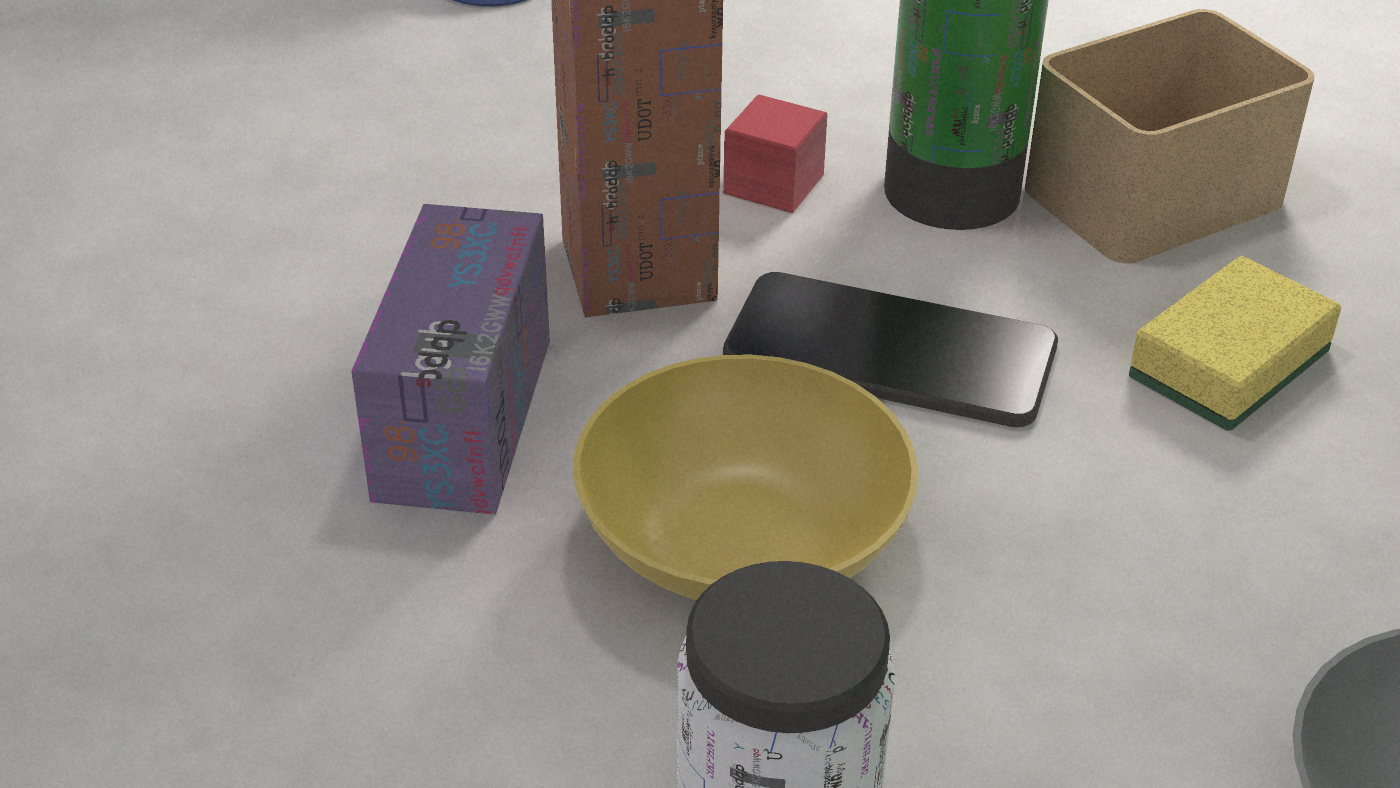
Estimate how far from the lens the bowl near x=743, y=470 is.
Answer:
Roughly 87.1 cm
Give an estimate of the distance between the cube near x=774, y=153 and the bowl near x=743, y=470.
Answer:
Roughly 22.2 cm
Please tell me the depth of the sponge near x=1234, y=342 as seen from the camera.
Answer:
Roughly 90.7 cm
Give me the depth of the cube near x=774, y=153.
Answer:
Roughly 101.8 cm
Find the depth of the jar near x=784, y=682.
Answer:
Roughly 64.0 cm
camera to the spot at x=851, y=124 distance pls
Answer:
Roughly 110.8 cm
